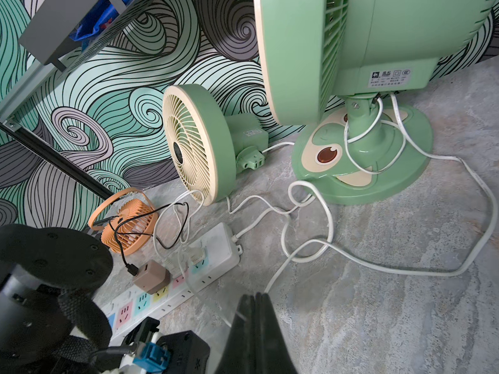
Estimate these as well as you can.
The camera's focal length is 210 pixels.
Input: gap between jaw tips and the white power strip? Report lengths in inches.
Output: 12.6 inches
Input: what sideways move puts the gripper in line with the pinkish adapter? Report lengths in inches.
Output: left: 6.6 inches
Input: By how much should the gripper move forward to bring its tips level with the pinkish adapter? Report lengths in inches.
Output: 7.2 inches
